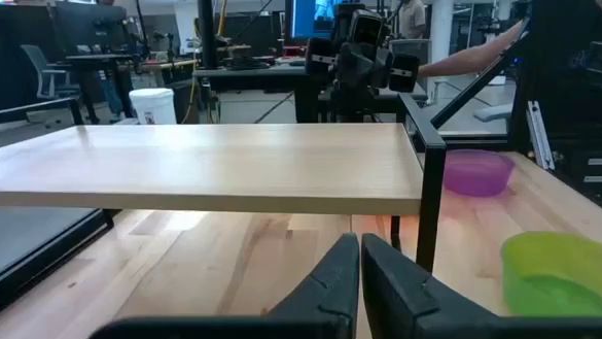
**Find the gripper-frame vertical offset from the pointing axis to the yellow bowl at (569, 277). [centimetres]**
Go 14.3 cm down.

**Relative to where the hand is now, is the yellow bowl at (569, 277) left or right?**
Confirmed: right.

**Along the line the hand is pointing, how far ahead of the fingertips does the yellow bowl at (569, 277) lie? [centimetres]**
Around 18.8 cm forward.

